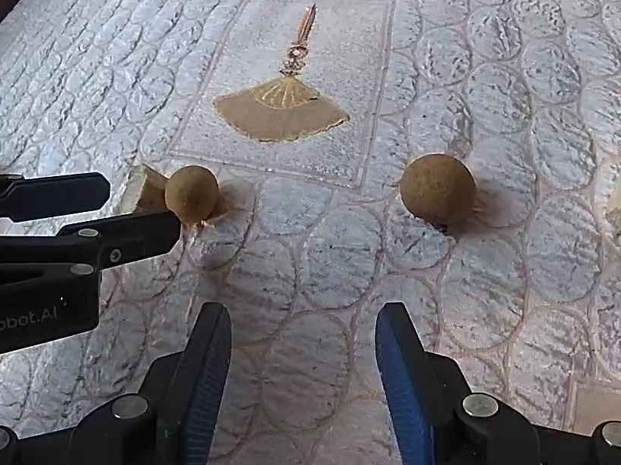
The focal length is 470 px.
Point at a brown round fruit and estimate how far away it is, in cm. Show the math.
Pixel: (437, 188)
Edge pixels: (404, 171), (472, 205)
Apparent span = sqrt((472 - 404)**2 + (205 - 171)**2) = 76 px
Physical span ~ 2.8 cm
Distance from the camera = focal length * physical span / apparent span = 470 * 2.8 / 76 = 17.3 cm
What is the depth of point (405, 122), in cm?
20.8
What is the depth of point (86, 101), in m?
0.29
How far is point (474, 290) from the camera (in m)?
0.16
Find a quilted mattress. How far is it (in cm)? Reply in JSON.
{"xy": [543, 57], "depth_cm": 20.3}
